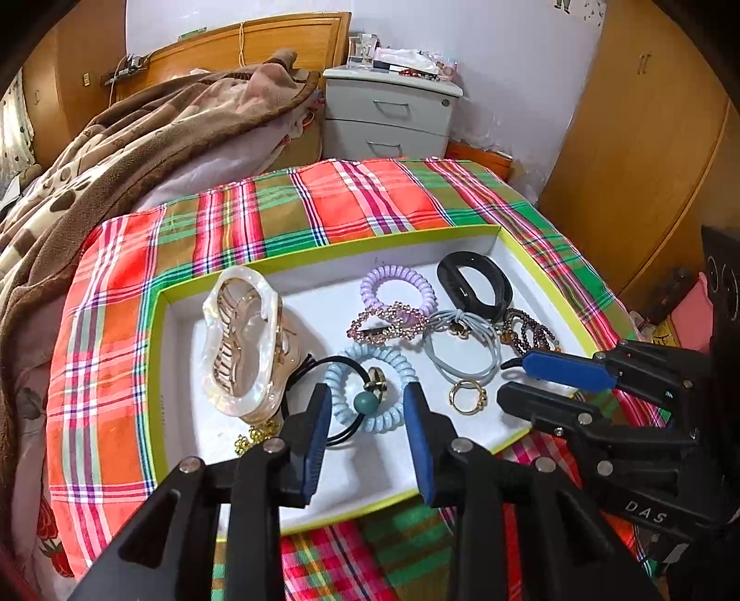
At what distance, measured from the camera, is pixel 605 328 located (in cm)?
21.9

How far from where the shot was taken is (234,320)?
0.494ft

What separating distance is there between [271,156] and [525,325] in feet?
2.11

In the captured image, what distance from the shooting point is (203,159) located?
0.39 metres

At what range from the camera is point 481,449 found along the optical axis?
75 mm

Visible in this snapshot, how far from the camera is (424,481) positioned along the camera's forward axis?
0.241ft

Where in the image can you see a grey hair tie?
(463, 352)

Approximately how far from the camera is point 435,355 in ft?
0.59

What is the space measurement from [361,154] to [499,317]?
31.75 inches

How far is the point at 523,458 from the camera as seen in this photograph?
0.15m

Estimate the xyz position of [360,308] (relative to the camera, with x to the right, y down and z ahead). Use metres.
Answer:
(-0.004, -0.007, 0.195)

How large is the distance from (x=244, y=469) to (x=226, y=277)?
0.12 m

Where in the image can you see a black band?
(474, 285)

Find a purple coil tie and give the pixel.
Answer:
(398, 287)

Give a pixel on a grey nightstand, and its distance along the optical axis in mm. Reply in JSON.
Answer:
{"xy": [389, 116], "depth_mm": 687}

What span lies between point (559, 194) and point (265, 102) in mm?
1246

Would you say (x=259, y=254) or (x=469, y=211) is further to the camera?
(x=469, y=211)

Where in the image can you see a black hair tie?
[364,401]

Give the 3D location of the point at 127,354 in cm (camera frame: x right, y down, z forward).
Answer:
(-17.6, 2.7, 15.4)

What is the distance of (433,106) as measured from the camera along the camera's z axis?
63.9 centimetres

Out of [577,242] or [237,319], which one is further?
[577,242]

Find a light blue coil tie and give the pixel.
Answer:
(389, 358)

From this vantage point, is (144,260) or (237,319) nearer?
(237,319)
